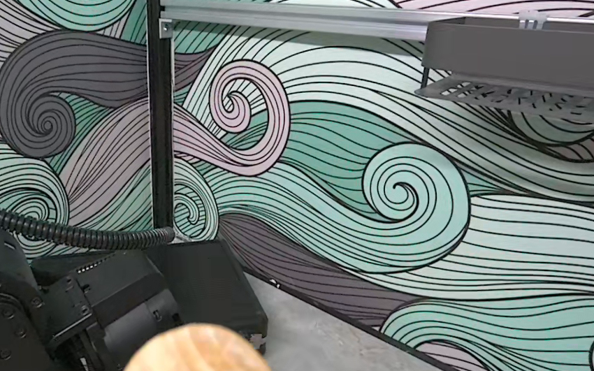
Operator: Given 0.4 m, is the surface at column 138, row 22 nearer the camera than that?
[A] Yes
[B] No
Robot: [B] No
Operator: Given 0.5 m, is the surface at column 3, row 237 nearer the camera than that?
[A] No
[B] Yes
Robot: [B] Yes
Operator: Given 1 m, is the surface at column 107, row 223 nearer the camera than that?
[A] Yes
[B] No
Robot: [A] Yes
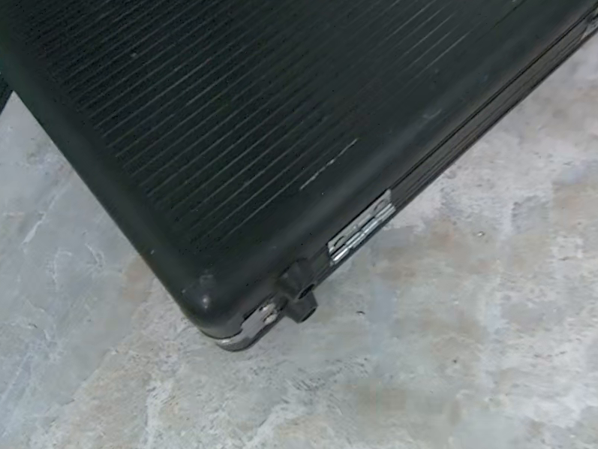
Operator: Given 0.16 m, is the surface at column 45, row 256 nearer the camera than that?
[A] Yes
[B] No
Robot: [B] No
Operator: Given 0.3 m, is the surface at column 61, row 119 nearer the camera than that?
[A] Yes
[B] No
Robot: [A] Yes
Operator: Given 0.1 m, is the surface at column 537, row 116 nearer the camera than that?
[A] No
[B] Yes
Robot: [A] No
